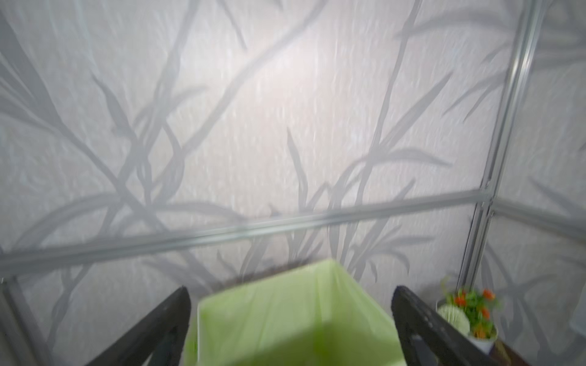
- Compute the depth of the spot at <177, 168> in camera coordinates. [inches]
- 16.7 inches
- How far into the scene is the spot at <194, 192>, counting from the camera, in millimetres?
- 445 millimetres
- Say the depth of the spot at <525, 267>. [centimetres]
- 59.7 centimetres
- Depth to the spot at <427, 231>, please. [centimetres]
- 65.7 centimetres
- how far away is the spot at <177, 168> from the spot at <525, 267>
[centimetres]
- 96.7 centimetres
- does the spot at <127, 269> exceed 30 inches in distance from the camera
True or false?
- false
